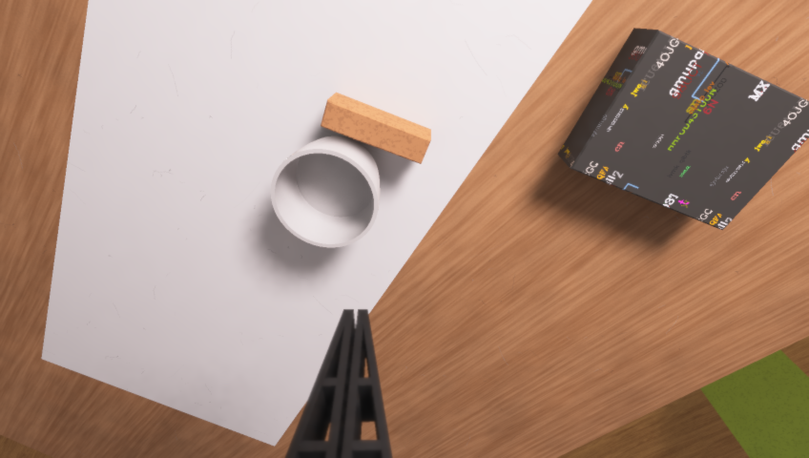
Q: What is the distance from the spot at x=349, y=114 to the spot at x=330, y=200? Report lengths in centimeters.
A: 6.1 centimetres.
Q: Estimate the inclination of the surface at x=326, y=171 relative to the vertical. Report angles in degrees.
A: 90 degrees.
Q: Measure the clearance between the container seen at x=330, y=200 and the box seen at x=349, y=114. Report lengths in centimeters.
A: 0.5 centimetres.
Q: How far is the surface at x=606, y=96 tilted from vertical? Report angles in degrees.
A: 0 degrees.
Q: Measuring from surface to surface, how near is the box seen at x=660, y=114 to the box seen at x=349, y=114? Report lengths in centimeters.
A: 7.5 centimetres.
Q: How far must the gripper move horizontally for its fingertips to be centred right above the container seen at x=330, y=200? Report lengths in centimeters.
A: 4.0 centimetres.
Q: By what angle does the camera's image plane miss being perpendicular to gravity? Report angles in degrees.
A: 29 degrees.
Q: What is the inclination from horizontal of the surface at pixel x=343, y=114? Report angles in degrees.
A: 0 degrees.
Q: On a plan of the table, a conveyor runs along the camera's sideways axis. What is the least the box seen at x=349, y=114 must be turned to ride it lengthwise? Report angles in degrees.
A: 20 degrees.
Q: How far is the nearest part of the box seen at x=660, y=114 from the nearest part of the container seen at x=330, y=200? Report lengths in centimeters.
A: 10.2 centimetres.
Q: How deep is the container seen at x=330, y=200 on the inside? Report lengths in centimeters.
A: 2.9 centimetres.
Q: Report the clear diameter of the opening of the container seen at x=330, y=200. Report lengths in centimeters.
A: 5.4 centimetres.
